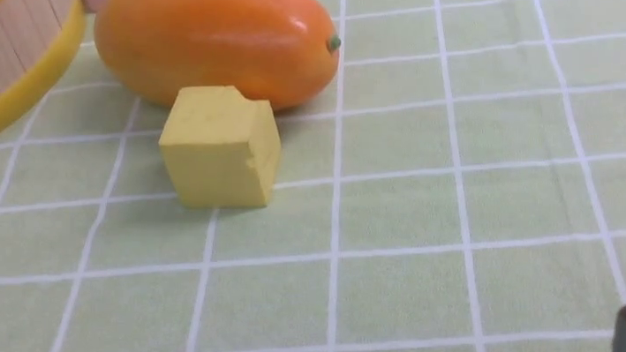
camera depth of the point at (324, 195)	12.5 inches.
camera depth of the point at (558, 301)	10.3 inches.
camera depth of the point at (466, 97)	13.6 inches.
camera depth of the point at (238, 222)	12.4 inches.
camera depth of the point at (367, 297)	10.9 inches.
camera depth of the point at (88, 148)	14.5 inches.
